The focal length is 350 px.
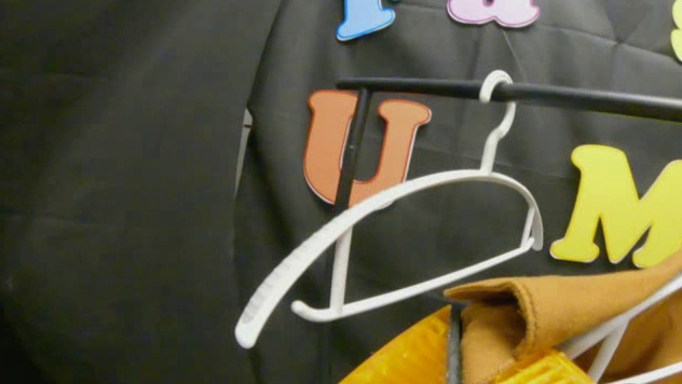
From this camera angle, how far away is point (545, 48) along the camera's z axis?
566mm

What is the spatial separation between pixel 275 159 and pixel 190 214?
27.0 centimetres

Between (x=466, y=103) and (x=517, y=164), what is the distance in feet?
0.564

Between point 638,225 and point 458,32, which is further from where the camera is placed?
point 458,32

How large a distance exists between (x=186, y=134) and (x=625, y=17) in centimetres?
103.2

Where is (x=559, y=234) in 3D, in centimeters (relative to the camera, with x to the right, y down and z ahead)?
(40.6, 10.4, 56.8)

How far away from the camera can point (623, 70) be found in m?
0.488

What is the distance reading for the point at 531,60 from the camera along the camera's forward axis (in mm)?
582

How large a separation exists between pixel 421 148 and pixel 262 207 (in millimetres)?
462

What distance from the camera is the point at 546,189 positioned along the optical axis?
1.879 feet

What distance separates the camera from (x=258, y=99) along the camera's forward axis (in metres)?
0.850

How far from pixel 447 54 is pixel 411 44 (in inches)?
3.48

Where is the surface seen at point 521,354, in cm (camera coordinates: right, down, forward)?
(5.1, 6.1, 8.9)

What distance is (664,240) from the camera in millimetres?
459

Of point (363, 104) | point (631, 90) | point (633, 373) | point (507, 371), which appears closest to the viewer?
point (507, 371)

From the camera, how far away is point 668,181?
1.459 feet

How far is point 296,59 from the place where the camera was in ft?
2.670

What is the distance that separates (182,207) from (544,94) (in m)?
0.787

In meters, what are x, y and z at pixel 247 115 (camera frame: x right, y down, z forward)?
(-0.257, -0.209, 0.876)

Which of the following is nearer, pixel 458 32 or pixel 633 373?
pixel 633 373

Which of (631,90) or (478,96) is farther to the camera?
(631,90)

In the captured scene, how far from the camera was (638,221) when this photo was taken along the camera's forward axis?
485 millimetres

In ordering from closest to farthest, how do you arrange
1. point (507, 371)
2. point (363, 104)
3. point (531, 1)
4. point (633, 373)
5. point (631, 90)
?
point (507, 371)
point (633, 373)
point (363, 104)
point (631, 90)
point (531, 1)
